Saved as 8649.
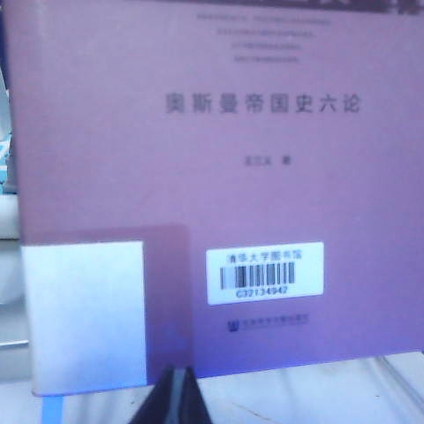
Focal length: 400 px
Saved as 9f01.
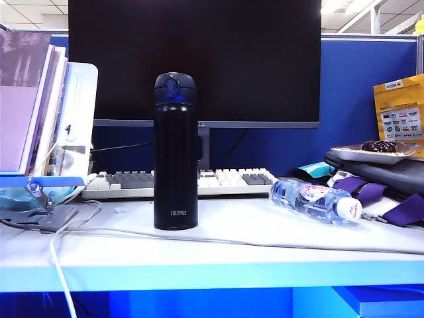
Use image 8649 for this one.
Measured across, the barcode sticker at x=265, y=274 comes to 2 centimetres.
